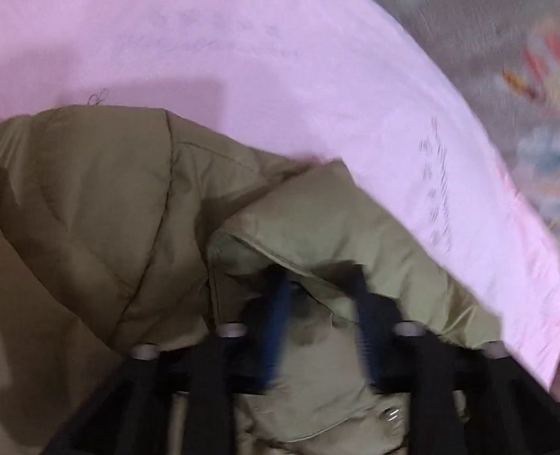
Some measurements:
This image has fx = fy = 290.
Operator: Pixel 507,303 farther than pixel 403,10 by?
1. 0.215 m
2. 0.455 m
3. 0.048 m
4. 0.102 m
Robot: 4.
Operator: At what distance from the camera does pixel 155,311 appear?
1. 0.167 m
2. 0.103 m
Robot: 2.
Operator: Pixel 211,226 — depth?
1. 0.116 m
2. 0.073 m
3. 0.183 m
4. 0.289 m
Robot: 1.
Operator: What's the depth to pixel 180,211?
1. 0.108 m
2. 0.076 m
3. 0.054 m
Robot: 1.
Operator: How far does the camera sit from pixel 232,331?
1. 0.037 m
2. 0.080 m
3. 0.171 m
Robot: 2.
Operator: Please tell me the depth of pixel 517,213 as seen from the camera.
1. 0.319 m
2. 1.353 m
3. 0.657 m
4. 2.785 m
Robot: 1.
